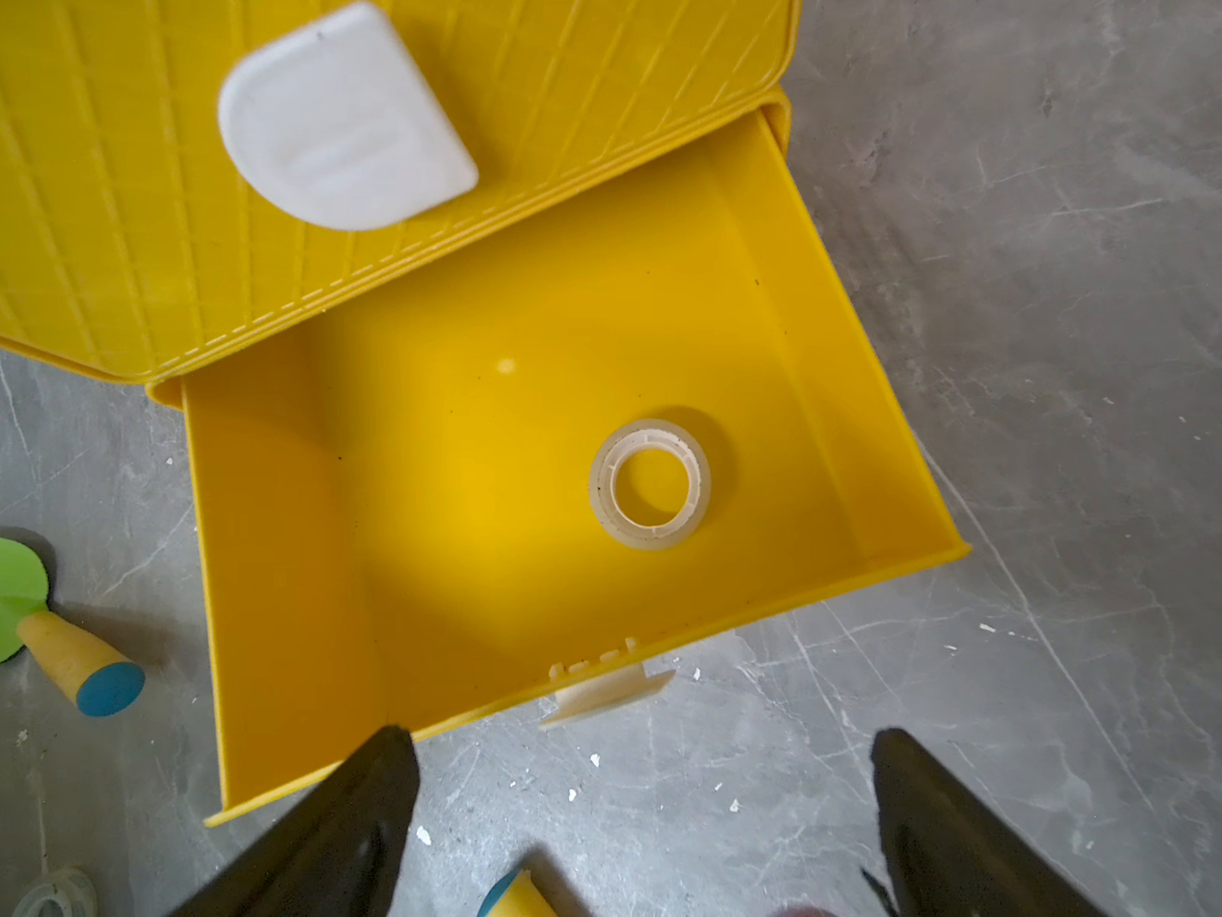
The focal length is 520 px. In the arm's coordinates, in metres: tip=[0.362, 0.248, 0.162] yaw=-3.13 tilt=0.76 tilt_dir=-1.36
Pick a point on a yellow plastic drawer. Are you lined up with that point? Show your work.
Yellow plastic drawer: pixel (415, 565)
Spot straight below the gripper: (692, 674)
Gap right in the picture ≈ -0.096 m
Gap up in the picture ≈ 0.039 m
Picture right, in the arm's axes = (cos(yaw), sin(yaw)) = (cos(-3.13), sin(-3.13)) = (-1.000, -0.012)
Picture up, in the arm's axes = (-sin(yaw), cos(yaw)) = (0.012, -1.000)
Move = gap right × picture right + gap up × picture up = -0.096 × (-1.000, -0.012) + 0.039 × (0.012, -1.000) = (0.096, -0.038) m
Target = tip + move = (0.362, 0.248) + (0.096, -0.038) = (0.458, 0.210) m
Distance to move = √(0.096² + (-0.038)²) = 0.103 m
Lined up (within 0.02 m)? 0.103 ≥ 0.02, so no
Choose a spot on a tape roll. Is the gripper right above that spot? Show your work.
Tape roll: pixel (649, 434)
Spot straight below the gripper: (692, 674)
Gap right in the picture ≈ -0.007 m
Gap up in the picture ≈ 0.079 m
Picture right, in the arm's axes = (cos(yaw), sin(yaw)) = (cos(-3.13), sin(-3.13)) = (-1.000, -0.012)
Picture up, in the arm's axes = (-sin(yaw), cos(yaw)) = (0.012, -1.000)
Move = gap right × picture right + gap up × picture up = -0.007 × (-1.000, -0.012) + 0.079 × (0.012, -1.000) = (0.008, -0.079) m
Target = tip + move = (0.362, 0.248) + (0.008, -0.079) = (0.370, 0.169) m
Distance to move = √(0.008² + (-0.079)²) = 0.079 m
Lined up (within 0.02 m)? 0.079 ≥ 0.02, so no
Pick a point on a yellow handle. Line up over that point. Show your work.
Yellow handle: pixel (99, 679)
Spot straight below the gripper: (692, 674)
Gap right in the picture ≈ -0.287 m
Gap up in the picture ≈ -0.008 m
Picture right, in the arm's axes = (cos(yaw), sin(yaw)) = (cos(-3.13), sin(-3.13)) = (-1.000, -0.012)
Picture up, in the arm's axes = (-sin(yaw), cos(yaw)) = (0.012, -1.000)
Move = gap right × picture right + gap up × picture up = -0.287 × (-1.000, -0.012) + (-0.008) × (0.012, -1.000) = (0.287, 0.011) m
Target = tip + move = (0.362, 0.248) + (0.287, 0.011) = (0.649, 0.259) m
Distance to move = √(0.287² + 0.011²) = 0.287 m
Lined up before moving (within 0.02 m)? 0.287 ≥ 0.02, so no
